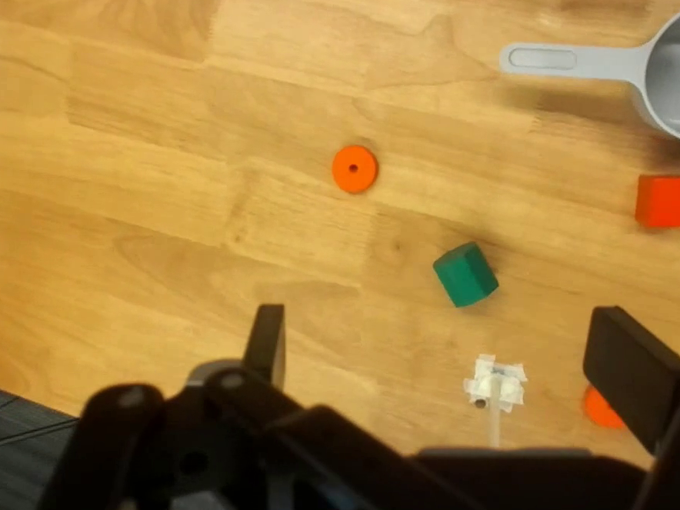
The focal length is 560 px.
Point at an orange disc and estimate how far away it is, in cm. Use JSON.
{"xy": [355, 166], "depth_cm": 45.5}
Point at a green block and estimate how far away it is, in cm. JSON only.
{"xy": [465, 274], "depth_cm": 41.9}
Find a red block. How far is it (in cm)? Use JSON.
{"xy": [667, 191], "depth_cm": 37.9}
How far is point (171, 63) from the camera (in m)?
0.479
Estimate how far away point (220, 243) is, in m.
0.503
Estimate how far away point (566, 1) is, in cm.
39.9
